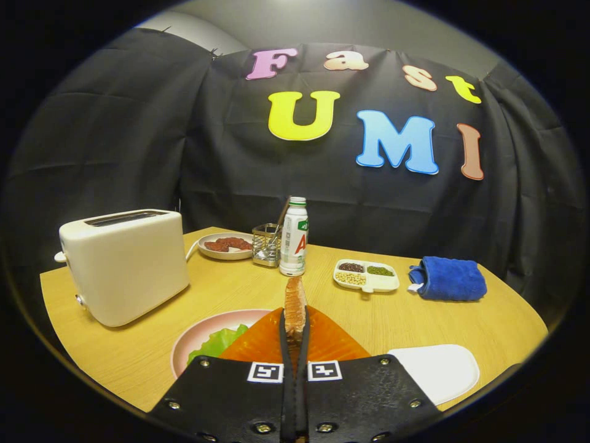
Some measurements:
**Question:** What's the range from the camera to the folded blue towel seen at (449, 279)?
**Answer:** about 0.334 m

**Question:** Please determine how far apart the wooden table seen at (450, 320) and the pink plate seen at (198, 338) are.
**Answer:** about 0.444 m

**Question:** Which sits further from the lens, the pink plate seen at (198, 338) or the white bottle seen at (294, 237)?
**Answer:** the white bottle

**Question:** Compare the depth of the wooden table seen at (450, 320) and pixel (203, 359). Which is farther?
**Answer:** the wooden table seen at (450, 320)

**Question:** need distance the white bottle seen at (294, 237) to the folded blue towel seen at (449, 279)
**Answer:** about 0.379 m

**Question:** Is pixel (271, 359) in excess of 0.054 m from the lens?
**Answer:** yes

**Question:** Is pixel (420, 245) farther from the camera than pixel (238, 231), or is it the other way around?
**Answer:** pixel (238, 231)

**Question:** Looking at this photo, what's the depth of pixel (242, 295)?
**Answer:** about 0.356 m

